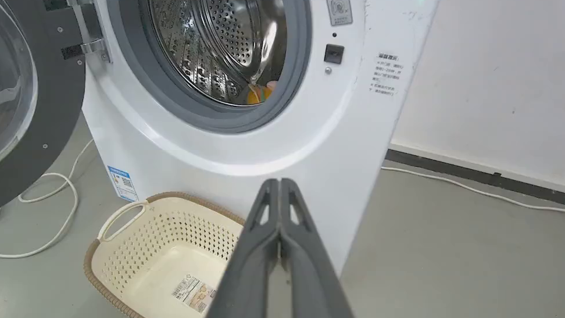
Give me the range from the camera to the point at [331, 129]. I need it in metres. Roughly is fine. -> 0.41 m
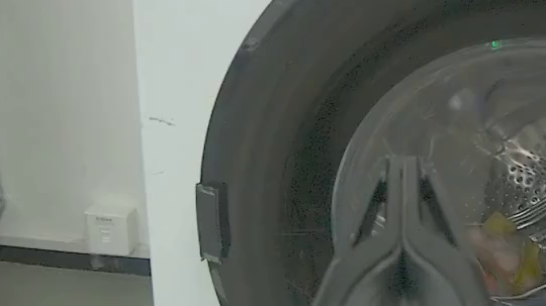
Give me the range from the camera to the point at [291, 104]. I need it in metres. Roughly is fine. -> 0.37 m
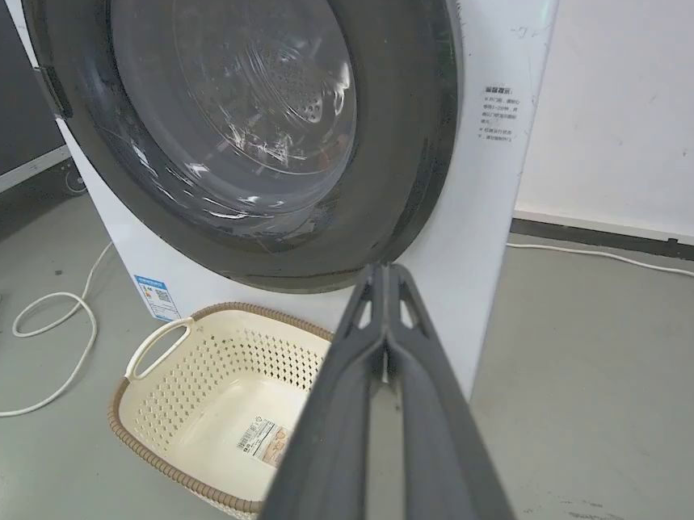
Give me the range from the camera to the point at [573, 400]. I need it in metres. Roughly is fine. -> 0.62 m
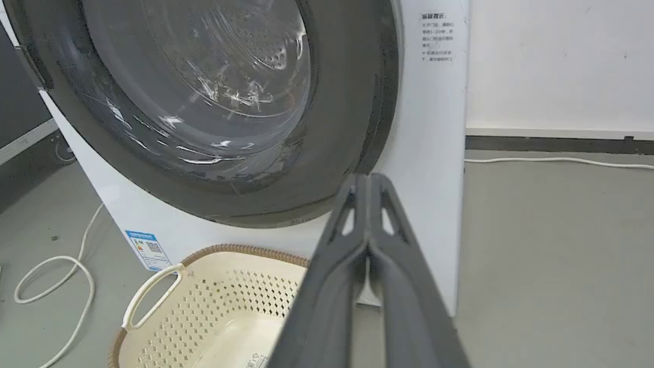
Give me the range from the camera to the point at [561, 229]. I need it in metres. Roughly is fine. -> 0.74 m
